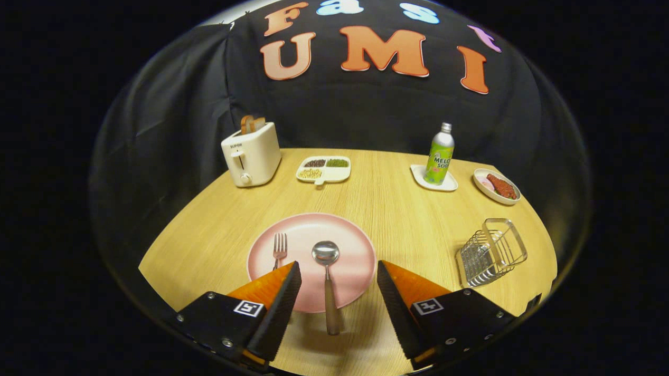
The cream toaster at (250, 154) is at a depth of 39.9 centimetres.
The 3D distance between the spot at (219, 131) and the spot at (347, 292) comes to 101.5 centimetres.
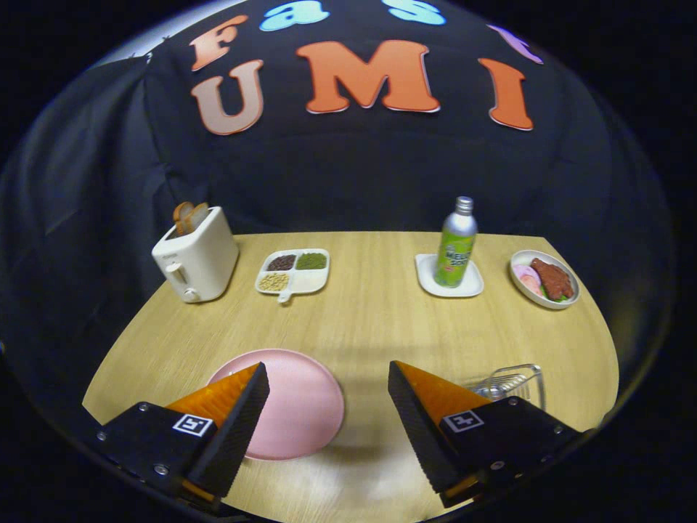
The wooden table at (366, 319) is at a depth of 39.7 centimetres.
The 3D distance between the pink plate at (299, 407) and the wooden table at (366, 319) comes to 20.0 centimetres.
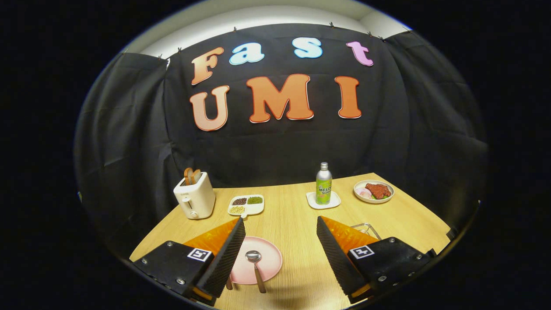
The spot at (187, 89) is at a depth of 77.0 centimetres.
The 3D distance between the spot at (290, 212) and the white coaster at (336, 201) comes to 19.9 centimetres.
